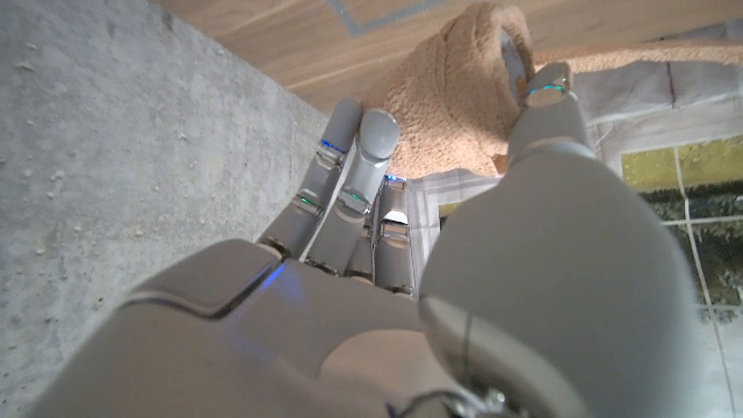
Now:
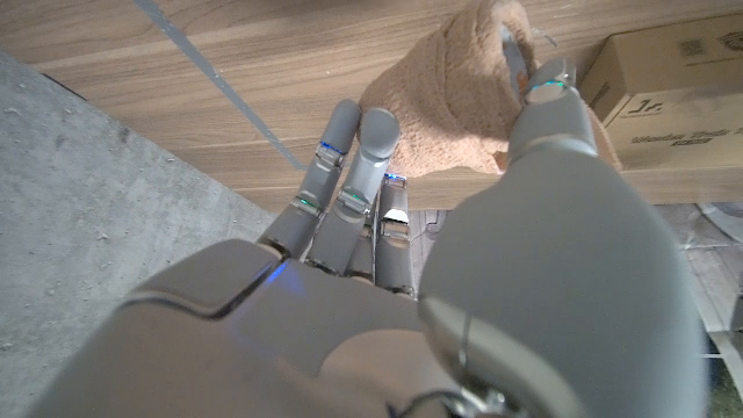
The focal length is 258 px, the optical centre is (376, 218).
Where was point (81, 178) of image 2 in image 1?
[144, 72]
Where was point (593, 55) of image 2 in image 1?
out of view
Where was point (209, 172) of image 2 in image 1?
[260, 65]
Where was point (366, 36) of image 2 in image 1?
out of view
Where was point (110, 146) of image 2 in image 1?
[159, 35]
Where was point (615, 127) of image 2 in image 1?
out of view
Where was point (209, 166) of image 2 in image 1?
[259, 55]
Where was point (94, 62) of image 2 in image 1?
out of view
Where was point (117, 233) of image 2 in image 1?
[194, 134]
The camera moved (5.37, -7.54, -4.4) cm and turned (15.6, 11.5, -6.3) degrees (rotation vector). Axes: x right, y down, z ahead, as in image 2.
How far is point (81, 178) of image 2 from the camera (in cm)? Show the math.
Same point in image 1: (144, 72)
Lens distortion: small, but non-square pixels can throw off triangulation
Estimated depth ≈ 36.7 cm
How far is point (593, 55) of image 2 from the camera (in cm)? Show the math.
Same point in image 1: out of view, so can't triangulate
Estimated depth ≈ 26.5 cm
